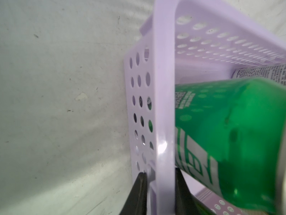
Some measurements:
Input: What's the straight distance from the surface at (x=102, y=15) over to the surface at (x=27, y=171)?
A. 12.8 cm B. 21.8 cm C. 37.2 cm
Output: A
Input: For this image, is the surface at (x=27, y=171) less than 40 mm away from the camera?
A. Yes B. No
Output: B
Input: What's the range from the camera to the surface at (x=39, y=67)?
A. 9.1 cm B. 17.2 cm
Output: A
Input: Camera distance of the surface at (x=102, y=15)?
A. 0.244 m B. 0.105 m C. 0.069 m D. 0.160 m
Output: B
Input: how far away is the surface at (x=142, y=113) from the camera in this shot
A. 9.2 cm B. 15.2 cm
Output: A
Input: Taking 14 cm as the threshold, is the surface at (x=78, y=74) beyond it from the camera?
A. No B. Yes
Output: A
